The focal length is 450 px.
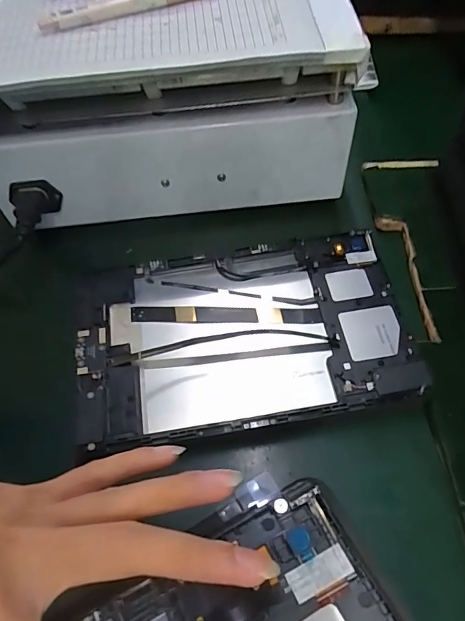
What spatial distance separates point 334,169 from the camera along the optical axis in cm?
39.0

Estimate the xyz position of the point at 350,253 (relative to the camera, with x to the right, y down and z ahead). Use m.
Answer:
(0.094, -0.045, 0.362)

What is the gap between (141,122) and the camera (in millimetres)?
347

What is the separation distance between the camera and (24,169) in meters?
0.37

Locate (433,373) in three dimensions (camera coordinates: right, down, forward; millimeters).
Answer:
(139, 44, 305)

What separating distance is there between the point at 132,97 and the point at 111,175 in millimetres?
68

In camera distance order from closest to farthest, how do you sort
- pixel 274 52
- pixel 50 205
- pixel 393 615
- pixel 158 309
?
pixel 393 615 → pixel 274 52 → pixel 158 309 → pixel 50 205

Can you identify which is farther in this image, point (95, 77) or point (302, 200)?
point (302, 200)

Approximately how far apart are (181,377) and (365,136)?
34.3cm

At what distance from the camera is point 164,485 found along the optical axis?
15.8 cm

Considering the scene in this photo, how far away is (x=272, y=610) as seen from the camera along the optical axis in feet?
0.47

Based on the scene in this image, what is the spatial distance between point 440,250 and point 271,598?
32.8cm

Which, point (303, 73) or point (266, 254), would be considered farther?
point (266, 254)

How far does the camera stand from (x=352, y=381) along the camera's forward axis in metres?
0.30

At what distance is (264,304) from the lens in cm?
34.1

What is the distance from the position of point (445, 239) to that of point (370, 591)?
322 mm

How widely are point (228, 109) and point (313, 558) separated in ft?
0.99

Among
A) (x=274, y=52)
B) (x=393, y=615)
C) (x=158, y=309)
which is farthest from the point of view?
(x=158, y=309)

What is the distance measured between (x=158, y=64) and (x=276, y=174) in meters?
0.13

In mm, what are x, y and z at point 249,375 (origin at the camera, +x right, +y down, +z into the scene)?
(13, 50, 339)

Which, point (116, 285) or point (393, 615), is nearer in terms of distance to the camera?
point (393, 615)

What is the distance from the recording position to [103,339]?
333 millimetres

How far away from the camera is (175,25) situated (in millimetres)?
339
